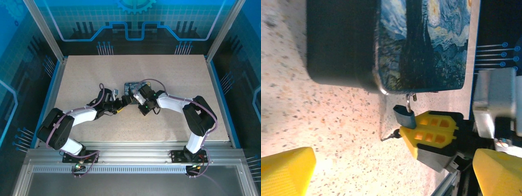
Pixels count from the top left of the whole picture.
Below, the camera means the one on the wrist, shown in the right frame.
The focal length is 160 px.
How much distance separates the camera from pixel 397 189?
0.801 feet

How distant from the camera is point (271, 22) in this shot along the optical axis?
0.10m

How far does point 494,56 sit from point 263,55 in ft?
2.39

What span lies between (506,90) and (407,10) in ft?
0.25

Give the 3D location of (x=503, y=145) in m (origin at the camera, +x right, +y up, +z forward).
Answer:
(0.074, -0.031, 0.104)

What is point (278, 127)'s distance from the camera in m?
0.11

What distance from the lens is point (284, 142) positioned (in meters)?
0.11

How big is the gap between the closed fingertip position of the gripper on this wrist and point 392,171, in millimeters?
152

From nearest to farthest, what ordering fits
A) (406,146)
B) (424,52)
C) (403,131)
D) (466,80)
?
1. (424,52)
2. (403,131)
3. (406,146)
4. (466,80)

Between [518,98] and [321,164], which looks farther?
[321,164]

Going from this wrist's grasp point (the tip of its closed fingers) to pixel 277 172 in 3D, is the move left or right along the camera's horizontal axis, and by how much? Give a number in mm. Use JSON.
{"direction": "left", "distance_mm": 49}

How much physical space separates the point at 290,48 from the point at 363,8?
6.6cm

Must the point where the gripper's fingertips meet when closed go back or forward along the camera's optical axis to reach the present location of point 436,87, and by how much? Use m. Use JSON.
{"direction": "forward", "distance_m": 0.033}

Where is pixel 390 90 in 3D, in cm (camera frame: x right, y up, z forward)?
(-0.1, 0.4, 8.4)

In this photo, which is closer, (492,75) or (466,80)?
(492,75)

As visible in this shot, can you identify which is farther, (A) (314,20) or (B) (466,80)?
(B) (466,80)

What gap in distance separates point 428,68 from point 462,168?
0.10m

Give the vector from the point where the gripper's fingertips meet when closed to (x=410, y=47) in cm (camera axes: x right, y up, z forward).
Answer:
(1.0, 6.5, 0.3)

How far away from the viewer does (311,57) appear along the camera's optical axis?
0.380ft

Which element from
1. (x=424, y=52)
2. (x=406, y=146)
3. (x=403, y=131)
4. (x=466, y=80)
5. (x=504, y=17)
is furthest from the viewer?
(x=504, y=17)

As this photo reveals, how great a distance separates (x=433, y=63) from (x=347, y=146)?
0.11 m

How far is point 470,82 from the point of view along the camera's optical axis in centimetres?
58.3

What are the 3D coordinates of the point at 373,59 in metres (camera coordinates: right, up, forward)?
(-0.009, 0.018, 0.076)

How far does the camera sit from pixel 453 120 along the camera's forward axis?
6.66 inches

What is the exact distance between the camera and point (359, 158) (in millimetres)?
174

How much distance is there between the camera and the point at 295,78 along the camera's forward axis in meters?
0.12
